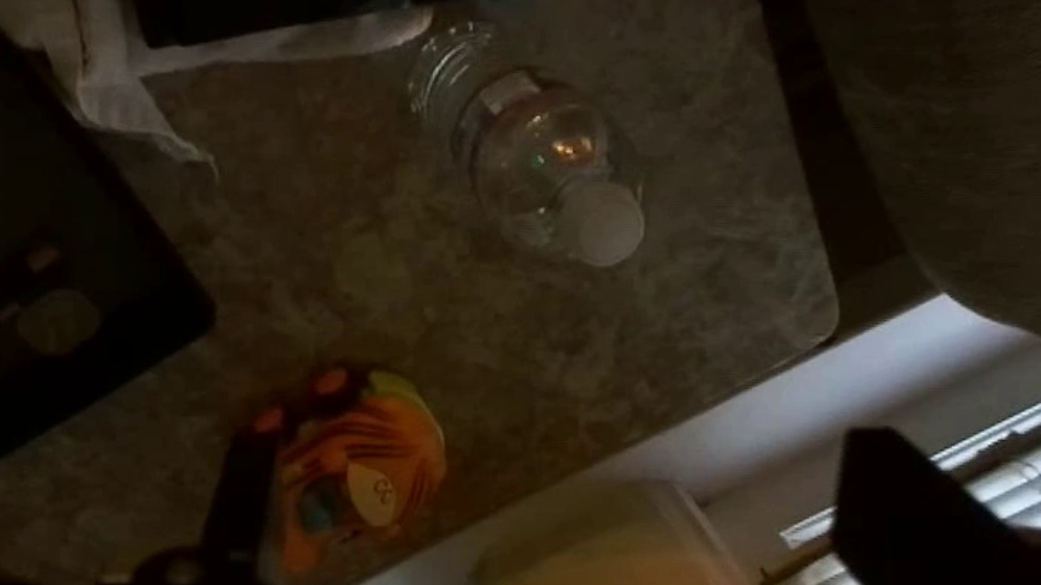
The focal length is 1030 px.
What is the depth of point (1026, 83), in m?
0.45
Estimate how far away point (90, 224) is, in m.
0.52
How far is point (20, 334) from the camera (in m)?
0.54
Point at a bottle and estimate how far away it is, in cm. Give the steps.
Position in the image: (531, 138)
Opposite edges: (475, 193), (587, 98)
Size in pixels = sqrt((587 - 475)**2 + (193 - 98)**2) = 147 px
Actual size ~ 5.6 cm
Distance from the camera = focal length * actual size / size in pixels = 1030 * 5.6 / 147 = 39.2 cm
